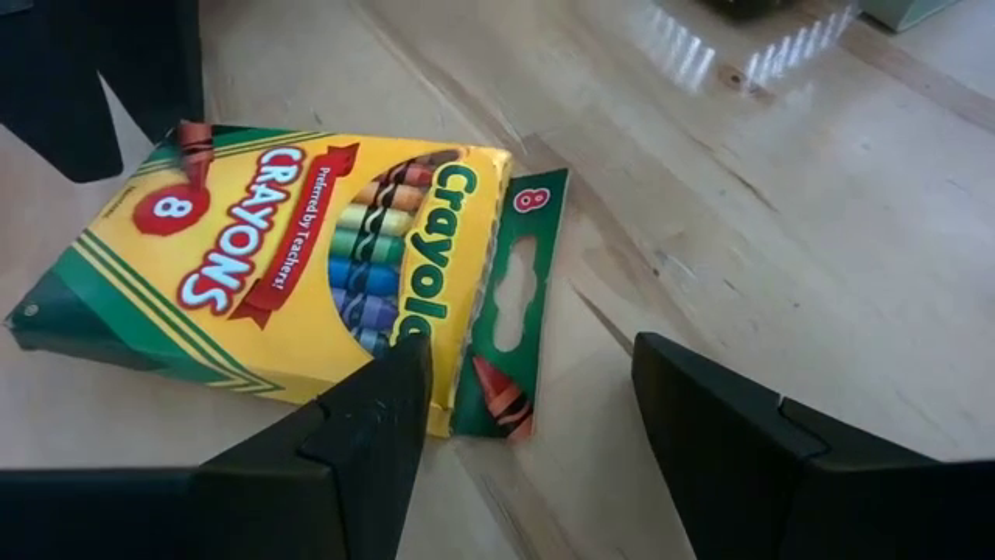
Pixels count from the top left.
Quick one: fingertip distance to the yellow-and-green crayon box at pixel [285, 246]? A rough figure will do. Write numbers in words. seven centimetres
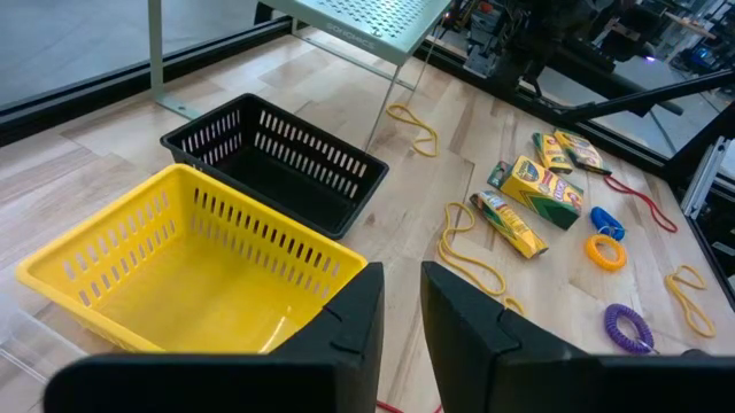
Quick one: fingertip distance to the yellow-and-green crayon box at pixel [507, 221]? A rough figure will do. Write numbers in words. thirty-three centimetres
